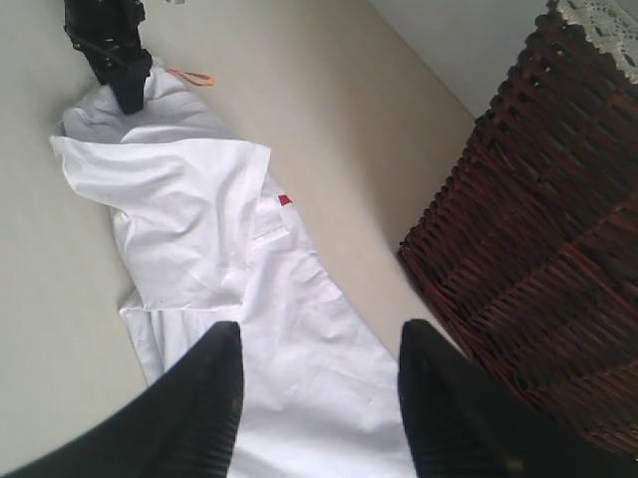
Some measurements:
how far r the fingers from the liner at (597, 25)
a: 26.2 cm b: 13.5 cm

a

